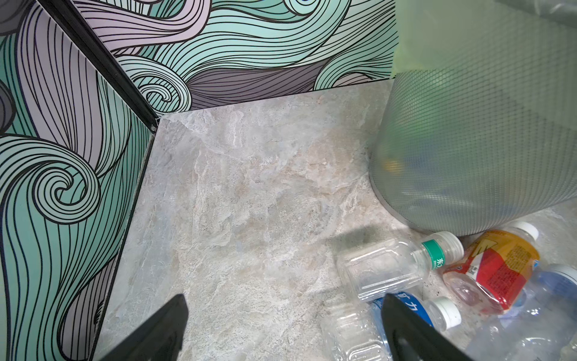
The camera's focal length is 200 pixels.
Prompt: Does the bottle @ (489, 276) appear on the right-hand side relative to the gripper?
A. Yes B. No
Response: A.

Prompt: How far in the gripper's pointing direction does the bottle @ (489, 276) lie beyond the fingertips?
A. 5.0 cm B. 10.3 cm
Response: B.

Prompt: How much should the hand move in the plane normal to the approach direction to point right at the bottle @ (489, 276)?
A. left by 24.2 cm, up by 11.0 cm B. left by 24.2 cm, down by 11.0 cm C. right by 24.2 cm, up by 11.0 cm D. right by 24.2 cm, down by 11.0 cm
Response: D.

